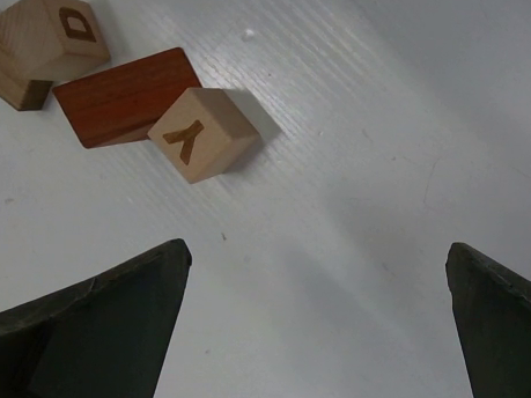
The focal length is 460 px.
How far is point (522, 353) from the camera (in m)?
0.09
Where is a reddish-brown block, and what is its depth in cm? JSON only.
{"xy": [110, 105], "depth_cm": 20.0}
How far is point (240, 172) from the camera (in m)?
0.22
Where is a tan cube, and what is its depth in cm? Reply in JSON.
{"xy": [203, 133], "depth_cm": 19.2}
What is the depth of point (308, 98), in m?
0.21
